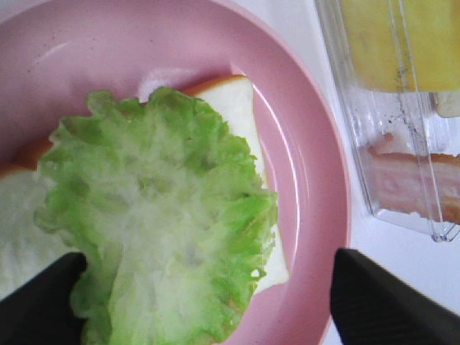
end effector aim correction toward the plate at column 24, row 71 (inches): left by 2.5 and up by 2.2
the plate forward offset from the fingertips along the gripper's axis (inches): 1.7
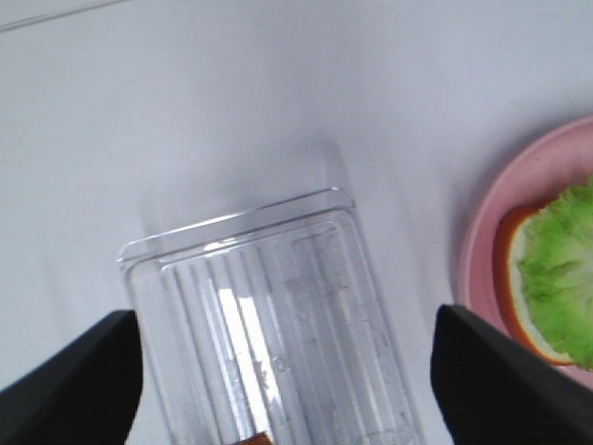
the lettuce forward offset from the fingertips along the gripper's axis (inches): 6.3
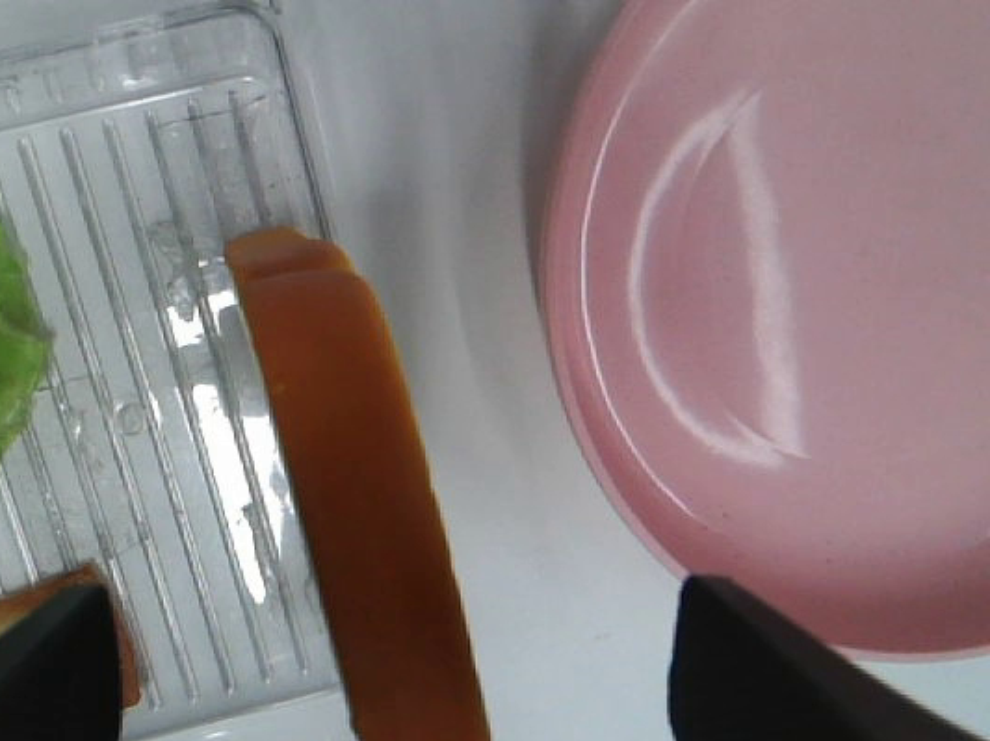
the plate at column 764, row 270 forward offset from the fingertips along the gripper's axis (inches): 5.8
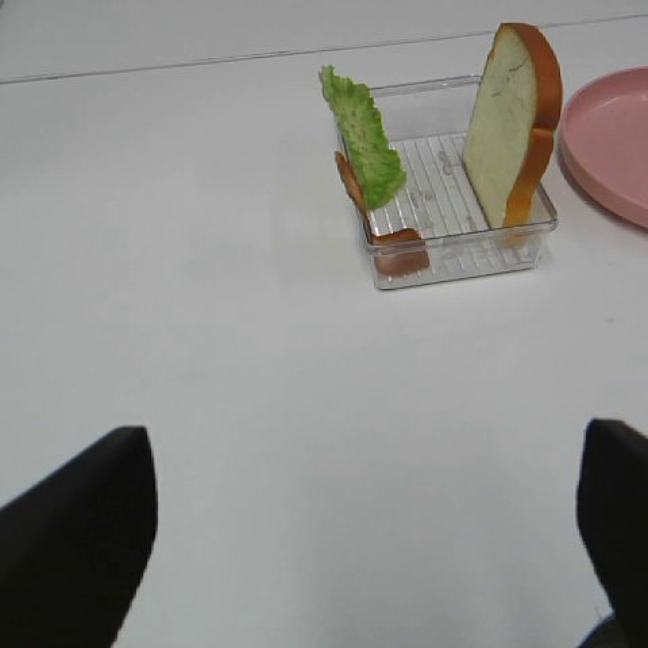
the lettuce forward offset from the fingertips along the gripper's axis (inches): 16.1
